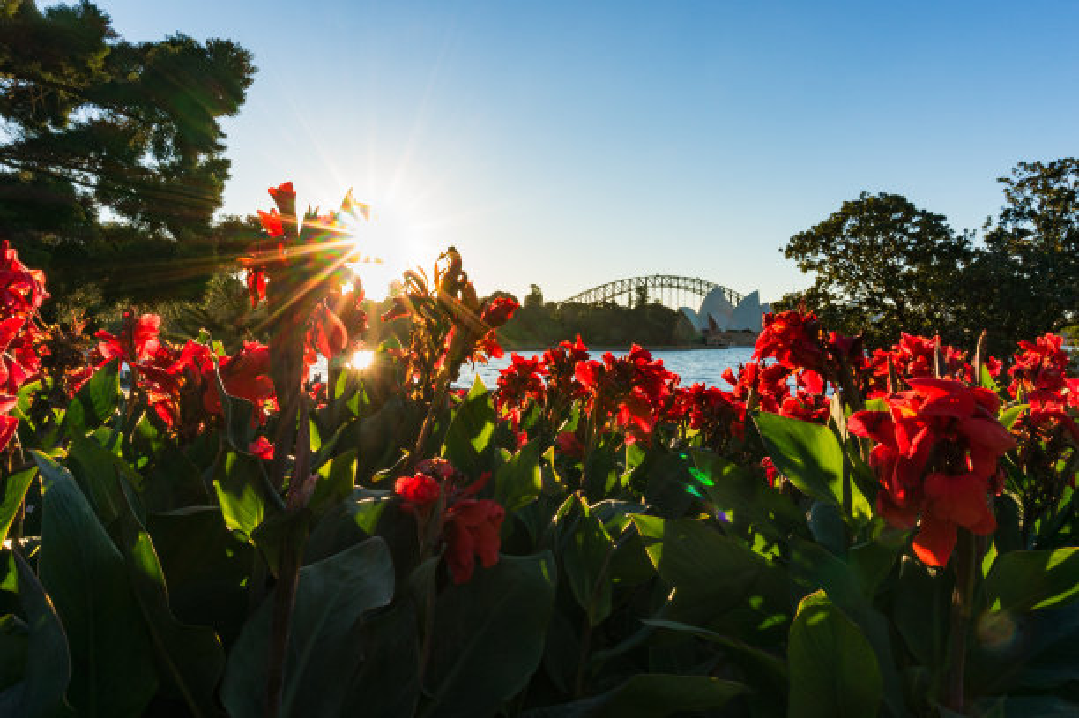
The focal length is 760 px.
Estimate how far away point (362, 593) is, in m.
0.687
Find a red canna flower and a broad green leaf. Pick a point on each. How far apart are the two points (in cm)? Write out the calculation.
Red canna flower: pixel (937, 461), depth ≈ 68.8 cm
Broad green leaf: pixel (714, 575), depth ≈ 70.3 cm
Gap in the image plane ≈ 22.5 cm
Depth gap = 70.3 − 68.8 = 1.5 cm
Distance = √(gap in the image plane² + depth gap²) = √(22.5² + 1.5²) = 22.5 cm
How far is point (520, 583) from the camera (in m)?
0.697
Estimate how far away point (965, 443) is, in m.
0.688
